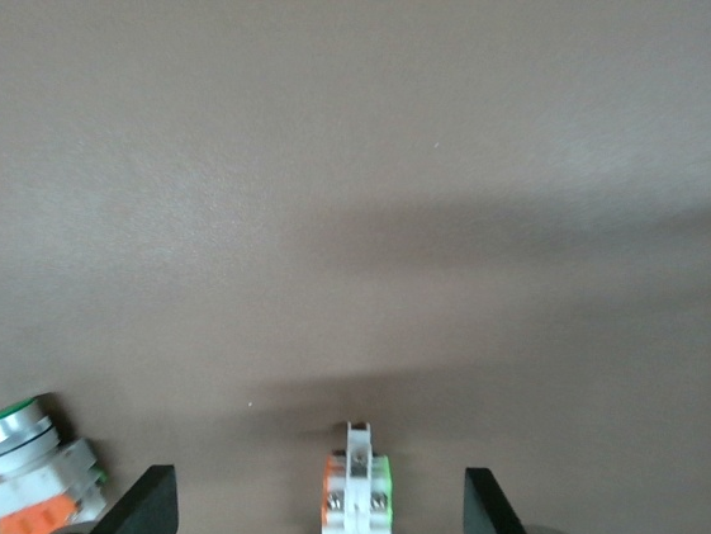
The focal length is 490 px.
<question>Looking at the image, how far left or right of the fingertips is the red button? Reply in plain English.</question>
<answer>For the red button: 13 millimetres right.</answer>
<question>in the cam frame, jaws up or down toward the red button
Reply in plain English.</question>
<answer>Down, as the camera sees it.</answer>
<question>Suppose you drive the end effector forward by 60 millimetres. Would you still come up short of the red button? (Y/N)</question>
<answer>N</answer>
